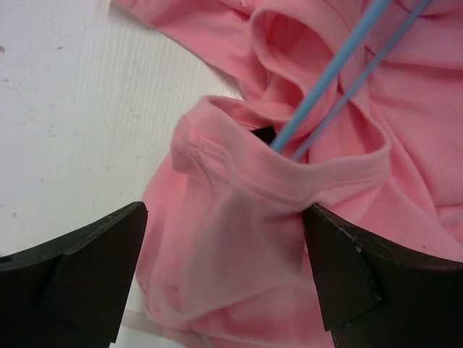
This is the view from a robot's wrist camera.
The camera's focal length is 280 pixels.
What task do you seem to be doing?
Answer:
I seem to be handling a pink cloth together with a light blue plastic-looking item, perhaps putting the cloth on a hanger.
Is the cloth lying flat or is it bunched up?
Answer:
bunched up
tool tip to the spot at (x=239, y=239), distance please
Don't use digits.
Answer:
three centimetres
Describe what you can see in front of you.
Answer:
A crumpled pink cloth lies on a pale surface, with its folds spread across much of the view. A light blue item with two thin, bar-like parts reaches into the cloth from the upper right. Two dark gripper fingers come in from the lower left and lower right.
